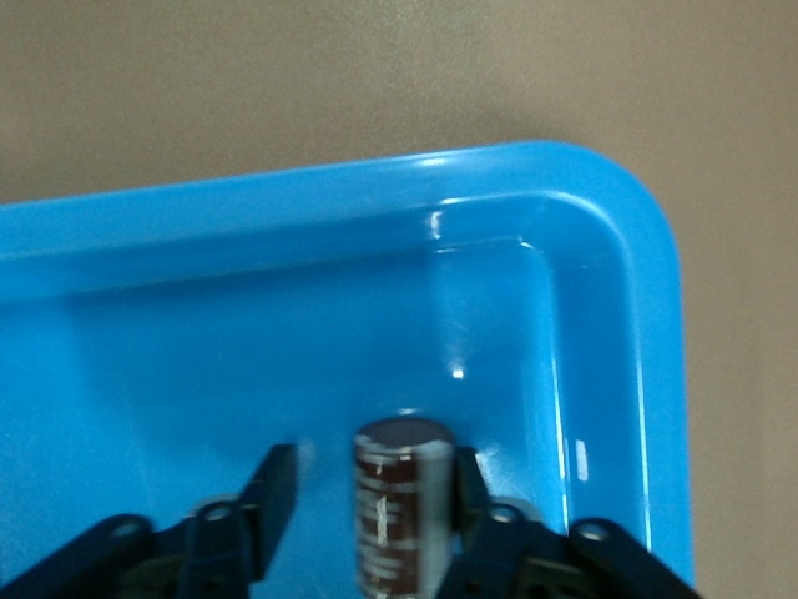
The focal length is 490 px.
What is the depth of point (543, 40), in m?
0.144
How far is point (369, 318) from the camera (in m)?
0.151
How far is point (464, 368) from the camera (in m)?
0.153
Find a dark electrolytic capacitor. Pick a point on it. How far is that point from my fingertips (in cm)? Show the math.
Where the fingertips would meet: at (372, 487), depth ≈ 16.4 cm
Dark electrolytic capacitor: at (403, 454), depth ≈ 13.0 cm
Forward = object depth - fingertip depth = 13.0 - 16.4 = -3.4 cm
Right of the fingertips ≈ 1.0 cm
Down from the fingertips ≈ -2.2 cm
Distance = sqrt(forward^2 + right^2 + down^2) = sqrt((-3.4)^2 + 1.0^2 + (-2.2)^2) = 4.2 cm
